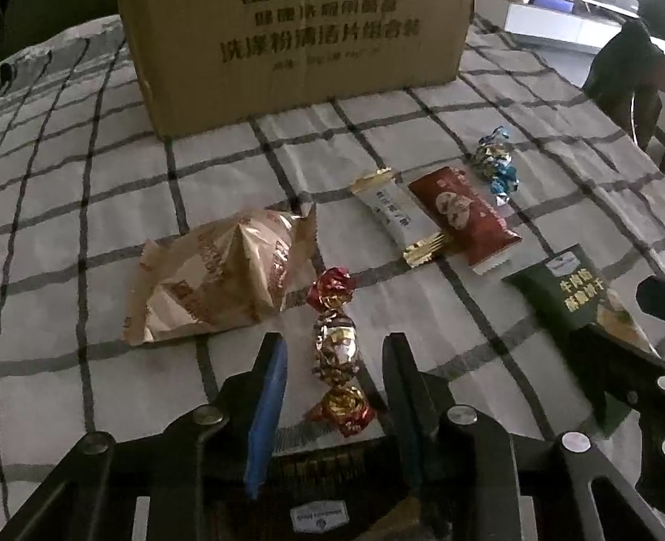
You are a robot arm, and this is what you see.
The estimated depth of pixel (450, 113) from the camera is 0.245 m.
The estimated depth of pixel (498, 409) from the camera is 0.134 m.
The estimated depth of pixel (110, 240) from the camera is 0.180 m.
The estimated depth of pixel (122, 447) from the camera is 0.073 m.
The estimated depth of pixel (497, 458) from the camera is 0.064 m.
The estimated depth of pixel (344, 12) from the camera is 0.191 m.
